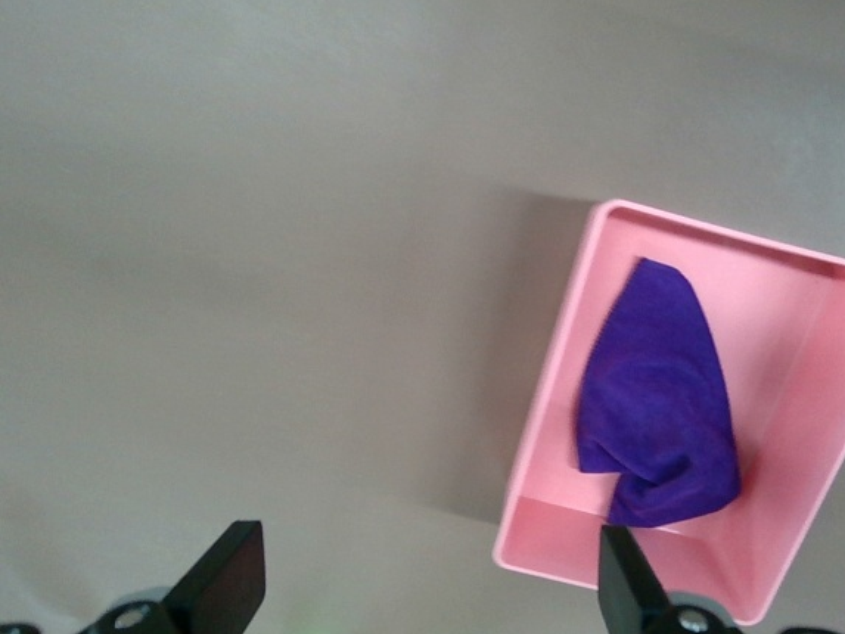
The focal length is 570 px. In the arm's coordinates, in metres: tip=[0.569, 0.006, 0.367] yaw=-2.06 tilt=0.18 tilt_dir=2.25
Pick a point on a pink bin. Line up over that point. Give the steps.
Pink bin: pixel (826, 403)
Where the gripper would land: (487, 282)
Error right in the image ≈ 0.283 m
Error up in the image ≈ -0.089 m
Image right, in the arm's axes = (cos(yaw), sin(yaw)) = (cos(-2.06), sin(-2.06)) = (-0.470, -0.883)
Image up, in the arm's axes = (-sin(yaw), cos(yaw)) = (0.883, -0.470)
Move = error right × image right + error up × image up = 0.283 × (-0.470, -0.883) + (-0.089) × (0.883, -0.470) = (-0.212, -0.208) m
Target = tip + move = (0.569, 0.006) + (-0.212, -0.208) = (0.357, -0.202) m
Length of the move = √((-0.212)² + (-0.208)²) = 0.297 m
Lined up before moving (within 0.02 m)? 0.297 ≥ 0.02, so no
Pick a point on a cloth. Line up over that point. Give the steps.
Cloth: pixel (656, 403)
Where the gripper would land: (487, 282)
Error right in the image ≈ 0.152 m
Error up in the image ≈ -0.103 m
Image right, in the arm's axes = (cos(yaw), sin(yaw)) = (cos(-2.06), sin(-2.06)) = (-0.470, -0.883)
Image up, in the arm's axes = (-sin(yaw), cos(yaw)) = (0.883, -0.470)
Move = error right × image right + error up × image up = 0.152 × (-0.470, -0.883) + (-0.103) × (0.883, -0.470) = (-0.162, -0.086) m
Target = tip + move = (0.569, 0.006) + (-0.162, -0.086) = (0.407, -0.080) m
Length of the move = √((-0.162)² + (-0.086)²) = 0.183 m
Lined up before moving (within 0.02 m)? 0.183 ≥ 0.02, so no
